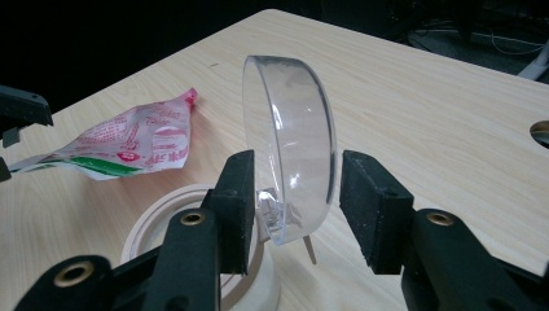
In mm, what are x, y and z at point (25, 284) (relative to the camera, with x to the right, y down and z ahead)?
(-230, 119, 259)

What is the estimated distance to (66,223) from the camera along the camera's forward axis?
11.79 inches

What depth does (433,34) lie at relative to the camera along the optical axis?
5.216ft

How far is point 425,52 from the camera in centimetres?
41.3

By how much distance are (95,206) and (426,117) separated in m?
0.387

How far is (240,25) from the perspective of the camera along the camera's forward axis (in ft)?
1.907

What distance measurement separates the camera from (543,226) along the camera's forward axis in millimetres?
223

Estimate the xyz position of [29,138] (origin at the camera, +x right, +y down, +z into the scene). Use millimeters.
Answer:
(-367, -26, 418)

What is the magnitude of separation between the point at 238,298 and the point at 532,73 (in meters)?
1.614

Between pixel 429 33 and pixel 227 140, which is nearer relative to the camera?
pixel 227 140

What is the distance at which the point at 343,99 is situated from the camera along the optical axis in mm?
366

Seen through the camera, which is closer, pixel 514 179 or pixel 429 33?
pixel 514 179

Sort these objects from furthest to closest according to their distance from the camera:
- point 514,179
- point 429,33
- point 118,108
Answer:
point 429,33, point 118,108, point 514,179

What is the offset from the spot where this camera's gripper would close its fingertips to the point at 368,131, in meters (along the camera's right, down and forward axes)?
(0.099, -0.034, 0.209)

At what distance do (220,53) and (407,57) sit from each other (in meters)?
0.310

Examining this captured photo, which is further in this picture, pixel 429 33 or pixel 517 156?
pixel 429 33

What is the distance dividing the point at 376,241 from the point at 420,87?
346 mm

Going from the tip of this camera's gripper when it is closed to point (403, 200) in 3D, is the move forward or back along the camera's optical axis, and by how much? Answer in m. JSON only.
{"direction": "back", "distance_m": 0.042}

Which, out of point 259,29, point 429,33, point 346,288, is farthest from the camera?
point 429,33

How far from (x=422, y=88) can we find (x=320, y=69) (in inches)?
5.66

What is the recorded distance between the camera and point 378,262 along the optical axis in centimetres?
7.7

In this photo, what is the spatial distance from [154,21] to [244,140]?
62.3cm

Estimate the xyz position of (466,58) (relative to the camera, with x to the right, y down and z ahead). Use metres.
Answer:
(0.962, -0.480, 1.393)

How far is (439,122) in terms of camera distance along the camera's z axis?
0.315m

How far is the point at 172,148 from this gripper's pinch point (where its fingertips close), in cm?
21.1

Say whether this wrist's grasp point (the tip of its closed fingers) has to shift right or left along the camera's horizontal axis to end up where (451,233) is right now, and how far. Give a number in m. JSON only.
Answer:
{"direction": "right", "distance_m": 0.030}

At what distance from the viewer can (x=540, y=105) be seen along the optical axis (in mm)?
310
